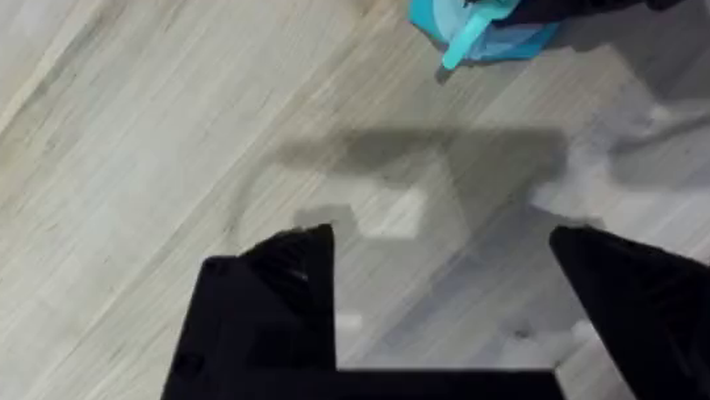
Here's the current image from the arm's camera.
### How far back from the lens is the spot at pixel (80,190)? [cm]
Approximately 31.5 centimetres

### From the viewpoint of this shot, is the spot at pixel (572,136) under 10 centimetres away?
No

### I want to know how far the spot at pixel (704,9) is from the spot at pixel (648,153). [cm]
Approximately 8.2 centimetres

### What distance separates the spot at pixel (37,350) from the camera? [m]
Approximately 0.325 metres

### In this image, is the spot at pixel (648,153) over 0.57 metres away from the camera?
No

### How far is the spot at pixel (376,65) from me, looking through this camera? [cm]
Approximately 29.0 centimetres

